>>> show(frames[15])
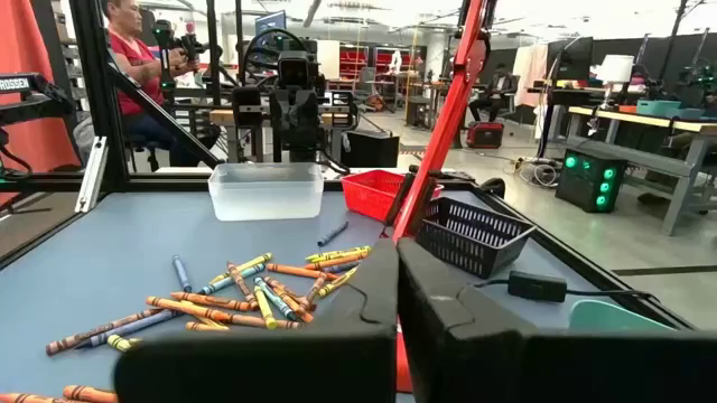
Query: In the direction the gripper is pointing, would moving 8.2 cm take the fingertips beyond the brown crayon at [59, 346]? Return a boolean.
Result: false
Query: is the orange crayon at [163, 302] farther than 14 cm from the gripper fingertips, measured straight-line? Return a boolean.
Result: true
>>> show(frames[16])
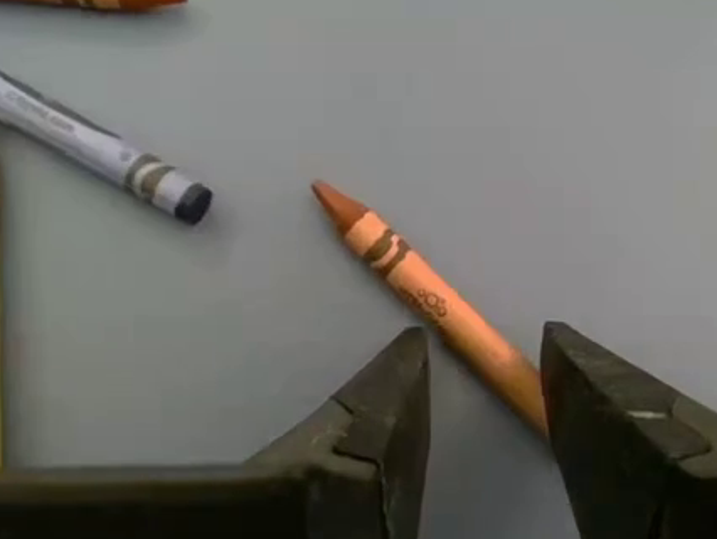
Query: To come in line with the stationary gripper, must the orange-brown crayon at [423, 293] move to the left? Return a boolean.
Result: false
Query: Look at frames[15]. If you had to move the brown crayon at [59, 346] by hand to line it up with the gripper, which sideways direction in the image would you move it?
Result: right
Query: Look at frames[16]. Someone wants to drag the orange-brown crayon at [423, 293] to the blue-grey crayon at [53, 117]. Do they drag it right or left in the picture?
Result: left
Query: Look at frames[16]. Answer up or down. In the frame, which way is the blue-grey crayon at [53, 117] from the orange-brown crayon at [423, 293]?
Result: up
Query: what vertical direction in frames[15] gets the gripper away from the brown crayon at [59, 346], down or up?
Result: up
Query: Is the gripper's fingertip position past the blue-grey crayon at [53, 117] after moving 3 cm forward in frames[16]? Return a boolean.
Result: true
